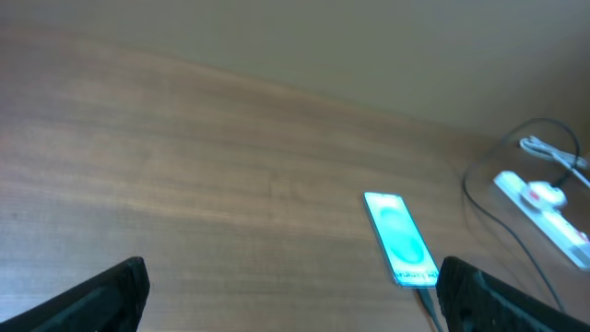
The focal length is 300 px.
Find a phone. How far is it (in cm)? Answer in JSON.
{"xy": [415, 271], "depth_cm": 36.8}
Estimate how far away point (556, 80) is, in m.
0.71
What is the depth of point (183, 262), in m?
0.30
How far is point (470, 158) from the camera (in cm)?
67.7
